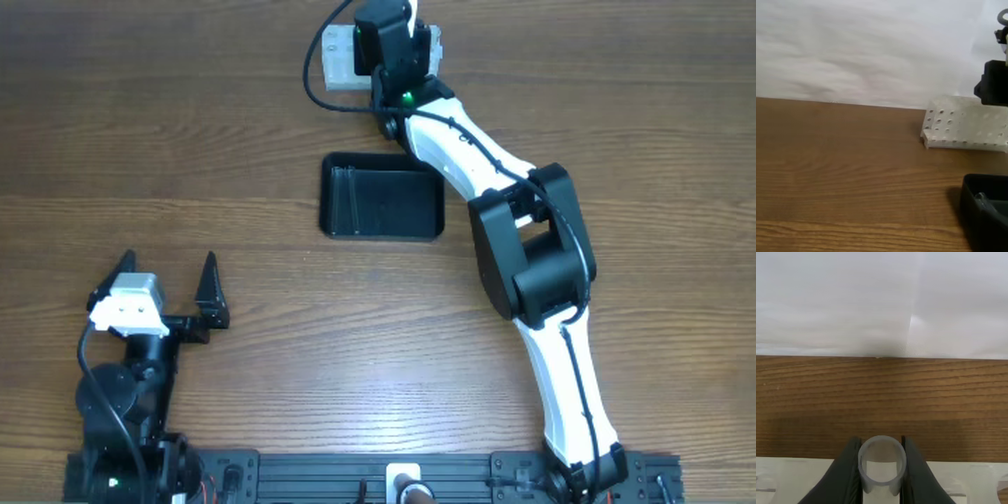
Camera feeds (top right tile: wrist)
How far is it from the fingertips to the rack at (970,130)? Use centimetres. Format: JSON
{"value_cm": 43.5}
